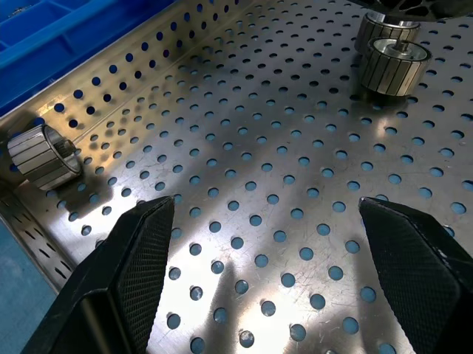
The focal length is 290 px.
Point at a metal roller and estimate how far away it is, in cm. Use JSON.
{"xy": [41, 154], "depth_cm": 15.5}
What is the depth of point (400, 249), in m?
0.078
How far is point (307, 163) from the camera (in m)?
0.164
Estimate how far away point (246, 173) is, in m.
0.165
